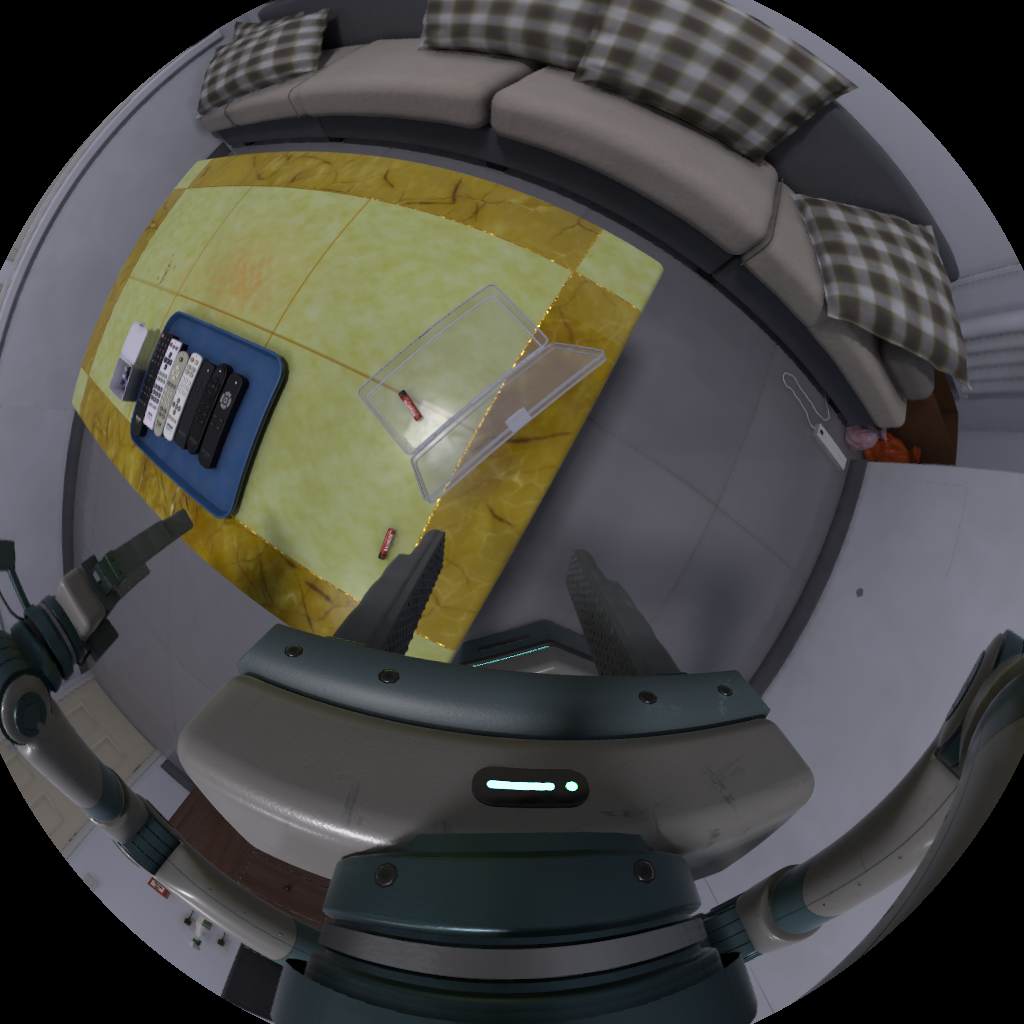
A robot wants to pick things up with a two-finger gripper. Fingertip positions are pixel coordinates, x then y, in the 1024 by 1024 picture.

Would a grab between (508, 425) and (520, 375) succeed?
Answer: No

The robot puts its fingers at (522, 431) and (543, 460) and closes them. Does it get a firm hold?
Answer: No

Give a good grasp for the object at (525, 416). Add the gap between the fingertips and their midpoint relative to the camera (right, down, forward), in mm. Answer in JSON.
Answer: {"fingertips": [[514, 403], [537, 430]], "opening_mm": 35, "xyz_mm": [13, -91, 318]}

